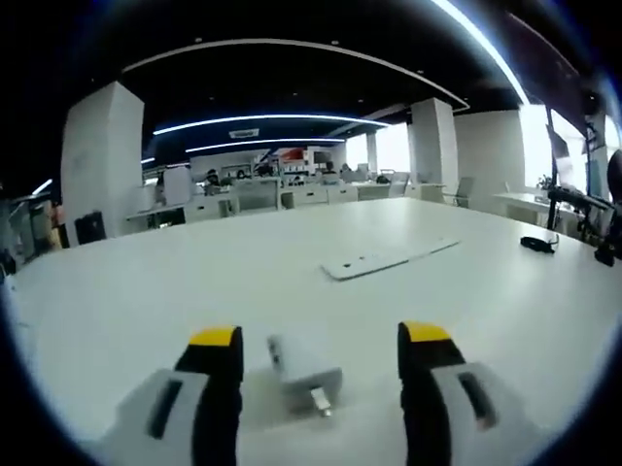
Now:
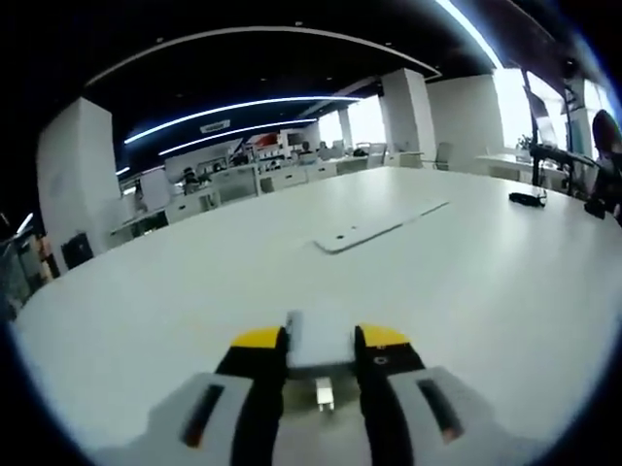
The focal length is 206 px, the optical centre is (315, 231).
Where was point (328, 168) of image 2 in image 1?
[349, 191]
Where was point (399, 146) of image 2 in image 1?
[422, 176]
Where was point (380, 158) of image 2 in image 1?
[402, 187]
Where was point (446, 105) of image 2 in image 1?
[472, 139]
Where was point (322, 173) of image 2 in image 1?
[343, 195]
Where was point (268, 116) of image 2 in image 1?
[298, 131]
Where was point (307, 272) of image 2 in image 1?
[310, 296]
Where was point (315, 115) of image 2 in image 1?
[343, 135]
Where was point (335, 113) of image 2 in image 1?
[363, 136]
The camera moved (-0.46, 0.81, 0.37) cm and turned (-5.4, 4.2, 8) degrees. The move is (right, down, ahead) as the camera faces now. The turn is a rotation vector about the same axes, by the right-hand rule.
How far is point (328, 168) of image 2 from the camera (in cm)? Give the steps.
In image 1: (349, 191)
Lens distortion: small
Without the rotation = (349, 191) rotated by (5.4, -4.2, -8) degrees = (327, 167)
Disparity in x = 327 − 328 = -1 px, too small to triangulate
Depth by eye ≈ 242.6 cm
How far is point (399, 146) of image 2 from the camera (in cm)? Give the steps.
In image 1: (422, 176)
Lens distortion: too large to triangulate
Depth by eye ≈ 383.2 cm
